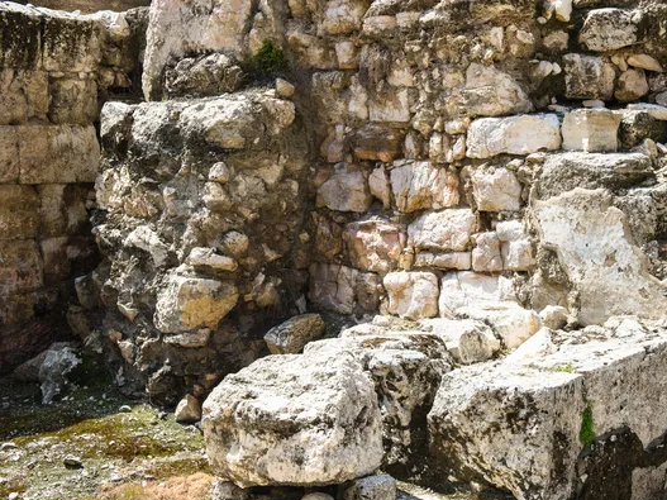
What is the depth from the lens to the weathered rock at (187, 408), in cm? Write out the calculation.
Opposite edges: (188, 394), (188, 423)
True size parallel to the image plane ~ 20.9 cm
Apparent size = 423 - 394 = 29 px
Focal length ~ 870 px
Depth = focal length * true size / apparent size = 870 * 20.9 / 29 = 627.0 cm
